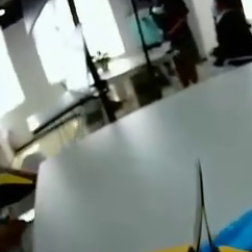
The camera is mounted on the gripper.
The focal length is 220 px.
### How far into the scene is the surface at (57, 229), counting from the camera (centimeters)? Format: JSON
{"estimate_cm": 36}

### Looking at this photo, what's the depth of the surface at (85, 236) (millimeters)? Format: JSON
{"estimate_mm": 320}

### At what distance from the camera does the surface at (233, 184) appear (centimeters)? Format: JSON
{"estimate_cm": 28}

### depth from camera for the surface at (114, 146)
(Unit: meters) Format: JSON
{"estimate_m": 0.57}

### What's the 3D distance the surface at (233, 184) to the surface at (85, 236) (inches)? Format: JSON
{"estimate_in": 10}

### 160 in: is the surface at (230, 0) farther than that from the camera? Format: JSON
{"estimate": false}

